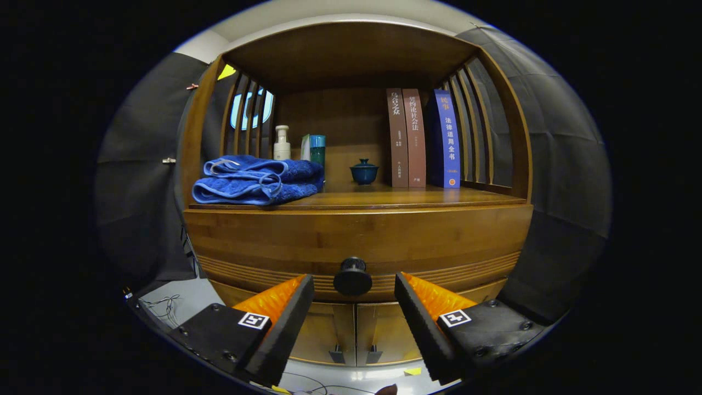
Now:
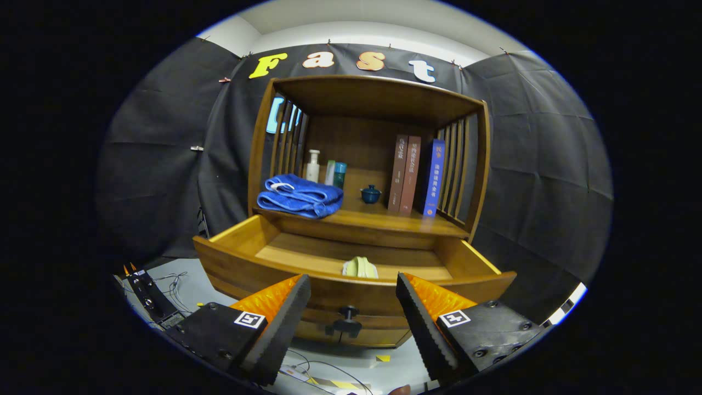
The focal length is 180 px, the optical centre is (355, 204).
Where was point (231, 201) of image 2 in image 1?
hidden
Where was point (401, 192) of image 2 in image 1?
[407, 159]
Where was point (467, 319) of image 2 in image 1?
on the gripper
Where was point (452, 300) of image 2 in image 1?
on the gripper
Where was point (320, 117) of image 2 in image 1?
[289, 95]
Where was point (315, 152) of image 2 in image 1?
[282, 128]
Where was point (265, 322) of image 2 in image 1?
on the gripper
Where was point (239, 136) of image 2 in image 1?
[210, 140]
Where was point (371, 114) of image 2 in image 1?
[348, 77]
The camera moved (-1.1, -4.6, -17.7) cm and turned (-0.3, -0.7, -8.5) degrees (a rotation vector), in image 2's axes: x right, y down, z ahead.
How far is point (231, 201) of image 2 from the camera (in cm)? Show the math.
Match in image 1: hidden, so can't triangulate
Estimated depth ~ 103.6 cm
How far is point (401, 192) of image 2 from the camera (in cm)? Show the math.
Match in image 1: (407, 159)
Lens distortion: too large to triangulate
Estimated depth ~ 52.4 cm
